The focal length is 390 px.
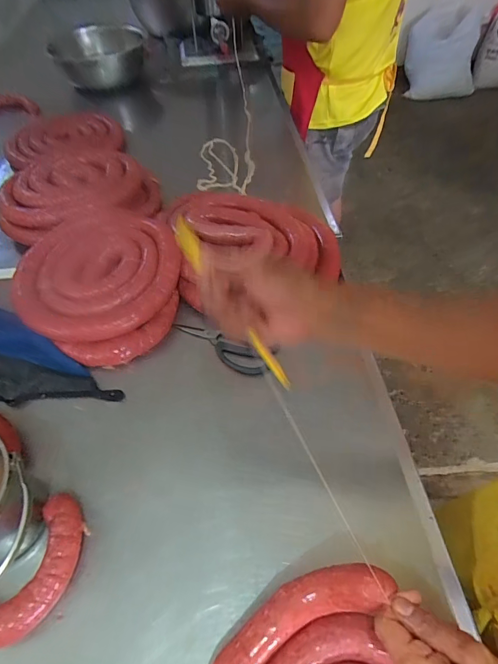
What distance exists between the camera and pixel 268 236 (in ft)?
2.299

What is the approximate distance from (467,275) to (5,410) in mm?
1937

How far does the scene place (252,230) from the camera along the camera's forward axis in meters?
0.724

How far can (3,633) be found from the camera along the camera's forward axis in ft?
1.306

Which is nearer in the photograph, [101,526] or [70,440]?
[101,526]

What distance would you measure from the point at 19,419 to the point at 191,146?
1.290 meters

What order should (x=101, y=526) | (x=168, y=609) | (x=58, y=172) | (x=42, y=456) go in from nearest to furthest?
(x=168, y=609) < (x=101, y=526) < (x=42, y=456) < (x=58, y=172)

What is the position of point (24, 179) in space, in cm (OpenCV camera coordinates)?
(-46.2, -31.4, 79.7)

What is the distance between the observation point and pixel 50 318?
606 millimetres

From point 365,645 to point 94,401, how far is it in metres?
0.450

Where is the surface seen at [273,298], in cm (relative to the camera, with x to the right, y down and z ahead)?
(2.2, -3.0, 34.9)

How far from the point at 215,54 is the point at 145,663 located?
1535mm

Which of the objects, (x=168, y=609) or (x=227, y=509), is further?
(x=227, y=509)

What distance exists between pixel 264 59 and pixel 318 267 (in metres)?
1.053

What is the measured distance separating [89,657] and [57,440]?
260 mm

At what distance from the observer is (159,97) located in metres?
1.364

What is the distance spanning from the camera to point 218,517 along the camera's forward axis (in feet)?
1.628

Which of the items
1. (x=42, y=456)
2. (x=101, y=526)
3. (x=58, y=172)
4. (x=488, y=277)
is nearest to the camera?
(x=101, y=526)

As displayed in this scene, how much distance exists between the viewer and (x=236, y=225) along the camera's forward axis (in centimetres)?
74.0

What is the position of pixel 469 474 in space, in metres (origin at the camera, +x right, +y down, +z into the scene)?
(0.748, 0.482, 1.317)

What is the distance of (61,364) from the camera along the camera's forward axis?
1.990 ft

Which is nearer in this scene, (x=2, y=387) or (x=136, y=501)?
(x=136, y=501)

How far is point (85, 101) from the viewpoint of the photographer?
47.58 inches
